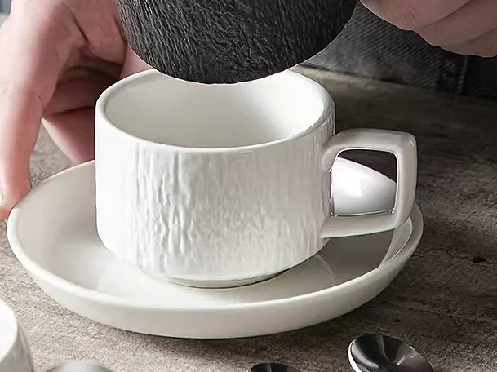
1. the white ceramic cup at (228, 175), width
0.071m
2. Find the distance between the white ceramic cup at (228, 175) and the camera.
0.554m
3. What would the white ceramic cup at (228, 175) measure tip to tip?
0.111m
